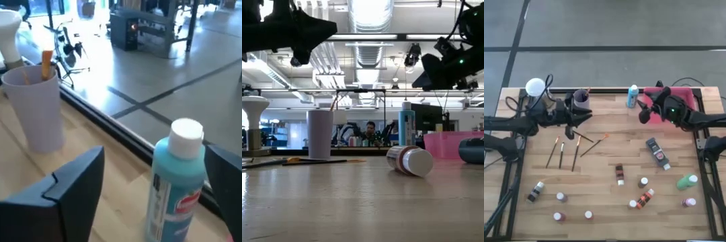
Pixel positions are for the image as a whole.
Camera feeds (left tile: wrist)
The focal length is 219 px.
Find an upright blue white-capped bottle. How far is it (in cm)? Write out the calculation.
Pixel: (177, 181)
Opposite edges: (152, 178), (203, 183)
Size in pixels = √((203 − 152)² + (183 − 178)²) = 51 px
Real size ≈ 4.4 cm
Distance from the camera = focal length × real size ÷ size in pixels = 219 × 4.4 ÷ 51 = 18.9 cm
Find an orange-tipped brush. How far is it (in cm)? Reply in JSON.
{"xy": [46, 64], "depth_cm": 29.9}
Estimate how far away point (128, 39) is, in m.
3.400
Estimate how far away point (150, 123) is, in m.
1.922
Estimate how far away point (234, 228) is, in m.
0.081
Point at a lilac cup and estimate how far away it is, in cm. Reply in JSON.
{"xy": [35, 110], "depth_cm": 31.8}
